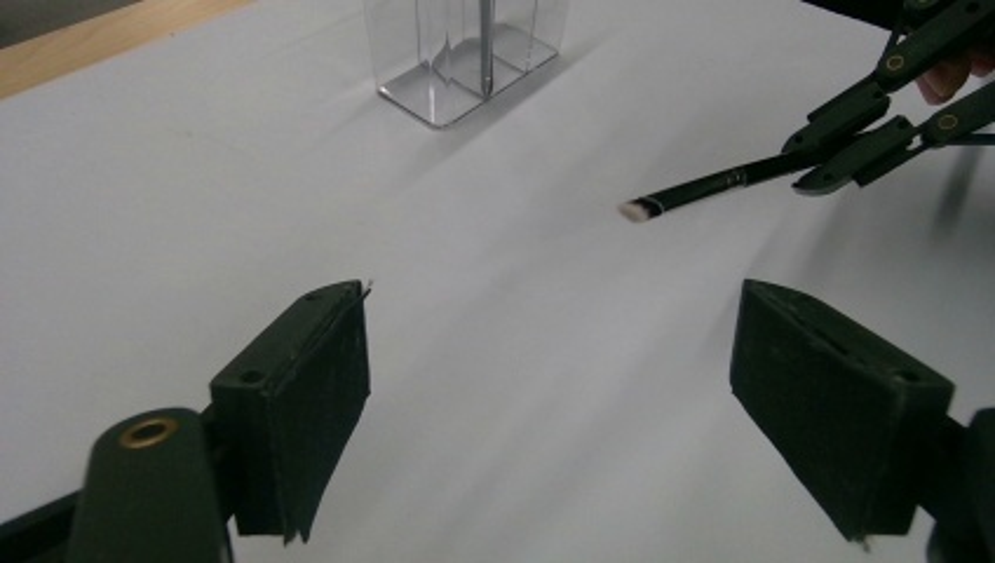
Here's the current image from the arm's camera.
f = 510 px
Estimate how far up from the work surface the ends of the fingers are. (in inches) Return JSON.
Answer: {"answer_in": 4.0}
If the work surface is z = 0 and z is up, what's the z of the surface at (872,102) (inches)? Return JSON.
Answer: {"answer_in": 3.9}
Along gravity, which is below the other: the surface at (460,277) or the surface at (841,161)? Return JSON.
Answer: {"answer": "surface at (460,277)"}
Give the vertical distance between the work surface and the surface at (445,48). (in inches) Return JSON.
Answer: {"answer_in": 2.0}
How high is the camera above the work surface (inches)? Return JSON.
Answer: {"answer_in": 7.7}
